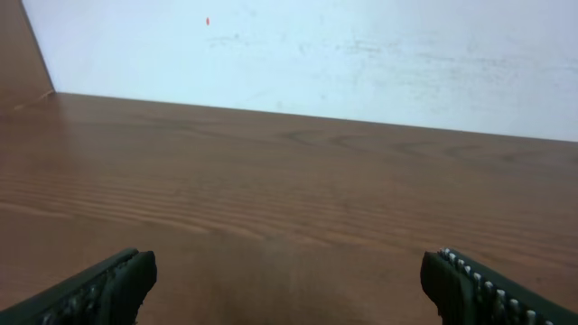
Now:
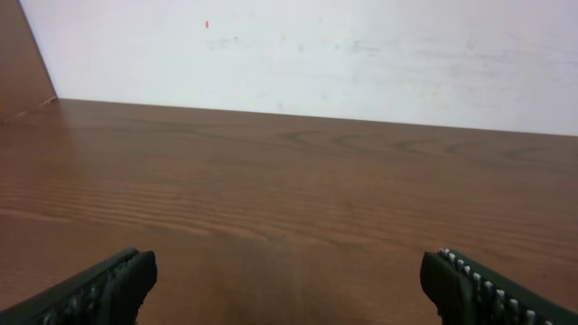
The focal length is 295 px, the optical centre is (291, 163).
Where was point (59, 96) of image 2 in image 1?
[56, 90]
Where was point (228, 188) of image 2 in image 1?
[226, 186]
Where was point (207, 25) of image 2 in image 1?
[207, 22]
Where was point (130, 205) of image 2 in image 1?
[127, 201]
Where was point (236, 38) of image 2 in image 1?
[236, 36]
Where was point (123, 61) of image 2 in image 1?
[122, 57]
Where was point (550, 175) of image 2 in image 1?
[546, 180]
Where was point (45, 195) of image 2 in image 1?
[42, 190]
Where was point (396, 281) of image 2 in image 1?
[393, 282]
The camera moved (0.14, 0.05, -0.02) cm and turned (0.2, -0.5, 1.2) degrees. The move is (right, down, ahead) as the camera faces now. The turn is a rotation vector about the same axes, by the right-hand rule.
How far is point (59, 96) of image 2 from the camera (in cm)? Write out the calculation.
Match in image 1: (56, 90)
Lens distortion: small
Corrected for the turn = (56, 90) rotated by (-0.2, 0.5, -1.2) degrees = (59, 96)
Disparity in x = 59 - 59 = 0 px, too small to triangulate
Depth by eye: about 63.4 cm
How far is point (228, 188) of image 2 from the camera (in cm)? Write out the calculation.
Match in image 1: (226, 186)
Lens distortion: small
Corrected for the turn = (226, 186) rotated by (-0.2, 0.5, -1.2) degrees = (229, 188)
Disparity in x = 229 - 228 = 1 px, too small to triangulate
Depth by eye: about 39.7 cm
